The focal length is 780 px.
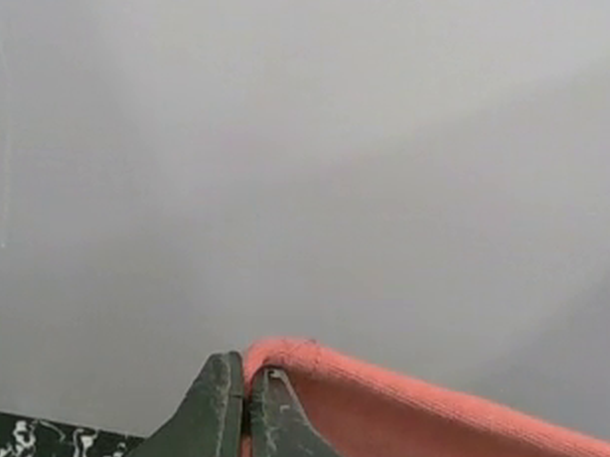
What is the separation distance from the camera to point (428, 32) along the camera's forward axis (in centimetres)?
78.7

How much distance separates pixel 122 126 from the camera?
0.773 m

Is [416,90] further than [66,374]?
No

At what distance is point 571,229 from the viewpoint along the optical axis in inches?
36.88

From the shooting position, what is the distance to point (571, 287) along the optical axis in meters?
0.981

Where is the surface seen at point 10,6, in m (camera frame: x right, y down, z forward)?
(-0.267, -0.201, 0.700)

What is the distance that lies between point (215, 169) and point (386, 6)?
23.5cm

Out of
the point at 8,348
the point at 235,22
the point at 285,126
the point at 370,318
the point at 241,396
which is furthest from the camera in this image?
the point at 370,318

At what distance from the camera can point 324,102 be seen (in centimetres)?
80.1

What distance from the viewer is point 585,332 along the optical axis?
1.021 m

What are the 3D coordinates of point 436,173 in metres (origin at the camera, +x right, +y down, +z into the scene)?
(0.143, -0.059, 0.866)

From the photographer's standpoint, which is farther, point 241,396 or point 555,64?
point 555,64

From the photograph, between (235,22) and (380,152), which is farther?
(380,152)

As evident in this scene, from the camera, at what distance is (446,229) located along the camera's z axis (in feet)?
2.968

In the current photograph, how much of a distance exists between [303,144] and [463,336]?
1.138 feet

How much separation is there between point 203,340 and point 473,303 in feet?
1.097

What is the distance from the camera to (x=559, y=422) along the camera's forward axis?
109.5cm

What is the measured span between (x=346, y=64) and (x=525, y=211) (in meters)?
0.287

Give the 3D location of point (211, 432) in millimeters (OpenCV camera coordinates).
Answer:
(-12, 27, 99)

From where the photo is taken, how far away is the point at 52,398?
36.20 inches

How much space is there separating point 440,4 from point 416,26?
30 mm

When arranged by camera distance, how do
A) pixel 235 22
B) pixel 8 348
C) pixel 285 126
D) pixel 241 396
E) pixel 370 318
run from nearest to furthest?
pixel 241 396, pixel 235 22, pixel 285 126, pixel 8 348, pixel 370 318

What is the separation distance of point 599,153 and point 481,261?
0.578 ft
